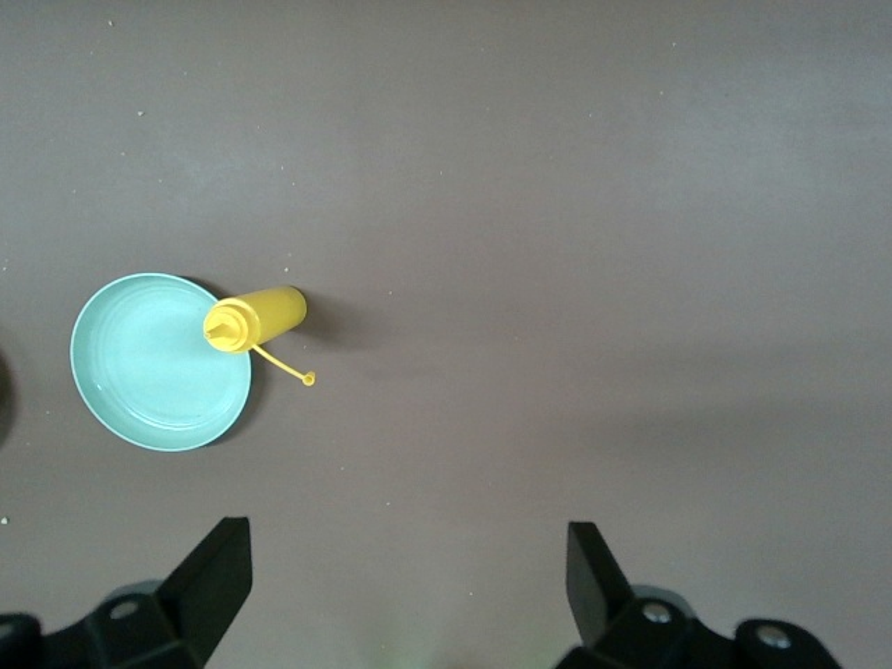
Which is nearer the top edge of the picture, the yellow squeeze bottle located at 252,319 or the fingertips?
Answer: The yellow squeeze bottle located at 252,319 is closer to the top edge than the fingertips.
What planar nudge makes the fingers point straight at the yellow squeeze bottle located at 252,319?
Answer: About 15.5cm to the left and 3.9cm up.
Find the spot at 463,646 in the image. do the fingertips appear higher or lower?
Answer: The fingertips are higher in the image.
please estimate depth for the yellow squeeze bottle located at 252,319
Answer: That's 46.3cm.
